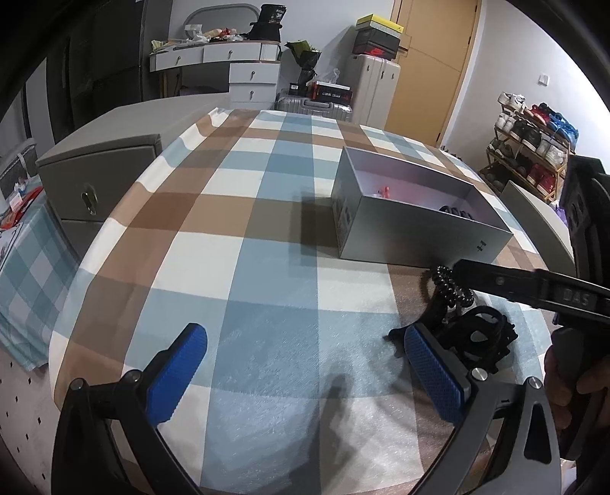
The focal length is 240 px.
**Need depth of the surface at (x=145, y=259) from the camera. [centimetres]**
16.4

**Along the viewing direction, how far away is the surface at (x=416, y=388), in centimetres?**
12.8

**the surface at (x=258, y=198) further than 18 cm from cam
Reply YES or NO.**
YES

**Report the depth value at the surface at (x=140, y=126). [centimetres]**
27.1

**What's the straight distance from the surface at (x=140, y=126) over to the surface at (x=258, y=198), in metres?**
0.277

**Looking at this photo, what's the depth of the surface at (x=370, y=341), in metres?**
0.149

